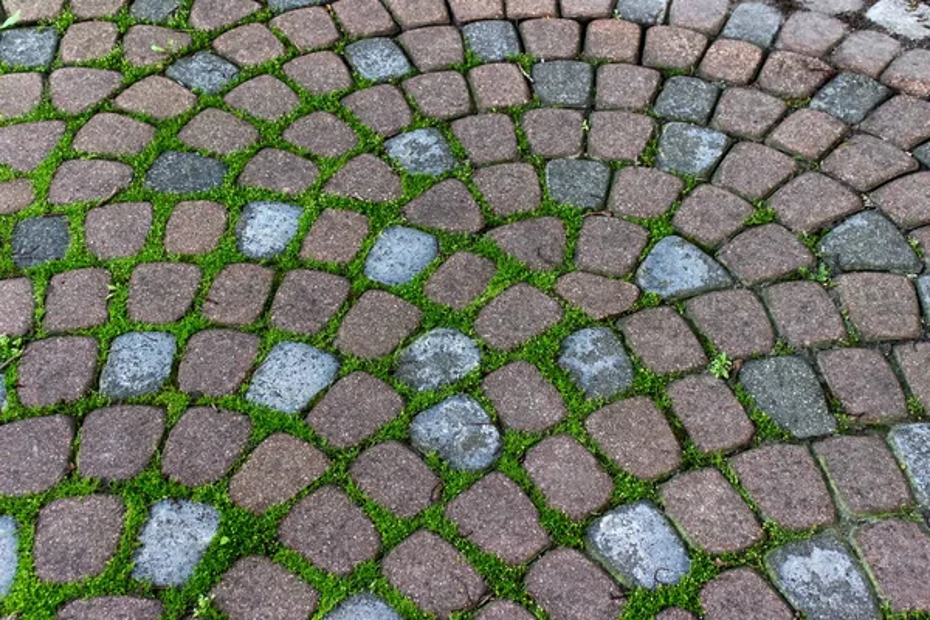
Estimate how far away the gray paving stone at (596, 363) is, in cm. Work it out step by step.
Endpoints: (578, 330), (611, 396)
True span ≈ 21.6 cm
Apparent span = √((611 - 578)² + (396 - 330)²) = 74 px
Focal length ≈ 930 px
Depth = focal length × true span / apparent span = 930 × 21.6 / 74 = 271.5 cm
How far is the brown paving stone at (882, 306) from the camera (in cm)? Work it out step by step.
Endpoints: (840, 305), (918, 305)
True span ≈ 23.7 cm
Apparent span = 918 - 840 = 78 px
Depth = focal length × true span / apparent span = 930 × 23.7 / 78 = 282.6 cm
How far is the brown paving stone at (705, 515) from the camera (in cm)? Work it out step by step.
Endpoints: (681, 473), (740, 550)
True span ≈ 25.1 cm
Apparent span = √((740 - 681)² + (550 - 473)²) = 97 px
Depth = focal length × true span / apparent span = 930 × 25.1 / 97 = 240.6 cm
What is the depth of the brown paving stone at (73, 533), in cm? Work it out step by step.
Endpoints: (34, 537), (119, 537)
True span ≈ 21.4 cm
Apparent span = 119 - 34 = 85 px
Depth = focal length × true span / apparent span = 930 × 21.4 / 85 = 234.1 cm
